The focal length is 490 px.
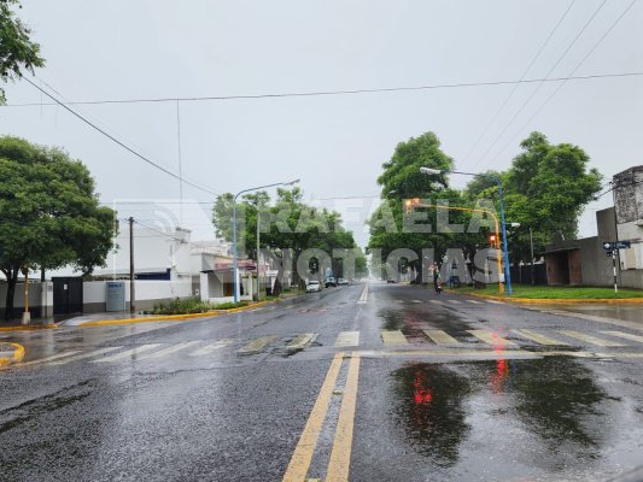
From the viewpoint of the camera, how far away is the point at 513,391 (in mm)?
6003

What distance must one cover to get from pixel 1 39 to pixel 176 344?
7.76m

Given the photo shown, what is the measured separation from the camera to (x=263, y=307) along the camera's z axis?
31.3 metres

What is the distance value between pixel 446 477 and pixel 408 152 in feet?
174

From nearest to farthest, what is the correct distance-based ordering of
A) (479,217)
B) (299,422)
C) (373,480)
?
(373,480) → (299,422) → (479,217)

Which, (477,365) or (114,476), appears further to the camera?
(477,365)

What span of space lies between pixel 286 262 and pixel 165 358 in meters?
50.9

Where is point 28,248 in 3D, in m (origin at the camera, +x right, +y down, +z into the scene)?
(-14.44, 0.39, 23.55)

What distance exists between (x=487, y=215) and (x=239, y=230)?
2484 centimetres

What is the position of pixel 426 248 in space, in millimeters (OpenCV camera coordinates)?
(11397, 850, 53038)

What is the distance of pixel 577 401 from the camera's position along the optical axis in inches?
213

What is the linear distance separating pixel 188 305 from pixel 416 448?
2472cm

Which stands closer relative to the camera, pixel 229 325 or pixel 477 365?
pixel 477 365

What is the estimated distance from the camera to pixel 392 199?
53.8 metres

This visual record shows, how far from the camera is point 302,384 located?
6667mm

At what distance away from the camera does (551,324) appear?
1362 cm

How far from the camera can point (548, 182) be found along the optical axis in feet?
118

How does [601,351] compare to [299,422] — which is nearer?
[299,422]

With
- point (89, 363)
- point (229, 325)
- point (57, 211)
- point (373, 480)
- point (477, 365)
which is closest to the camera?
point (373, 480)

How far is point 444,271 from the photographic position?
76.7 m

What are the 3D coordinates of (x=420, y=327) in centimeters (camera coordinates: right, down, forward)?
(276, 241, 1361)

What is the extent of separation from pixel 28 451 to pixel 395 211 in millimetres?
48064

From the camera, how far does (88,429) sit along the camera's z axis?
494 cm
